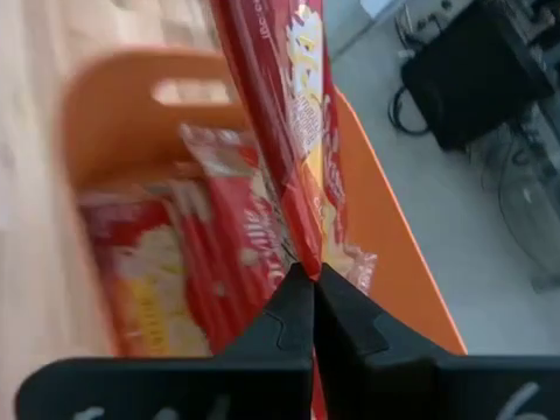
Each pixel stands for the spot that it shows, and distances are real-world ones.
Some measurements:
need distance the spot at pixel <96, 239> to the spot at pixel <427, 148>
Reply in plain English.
Roughly 6.6 ft in a straight line.
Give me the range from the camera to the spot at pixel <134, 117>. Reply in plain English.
Somewhere near 0.7 ft.
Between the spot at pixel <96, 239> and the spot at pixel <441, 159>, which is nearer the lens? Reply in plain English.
The spot at pixel <96, 239> is closest.
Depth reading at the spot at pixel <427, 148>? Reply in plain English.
Its depth is about 6.6 ft.
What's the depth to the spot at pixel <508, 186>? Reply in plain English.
7.7 ft or so.
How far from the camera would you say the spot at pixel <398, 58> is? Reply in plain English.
It's roughly 7.3 ft from the lens.
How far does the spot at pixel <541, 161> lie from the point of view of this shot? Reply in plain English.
Somewhere near 7.6 ft.
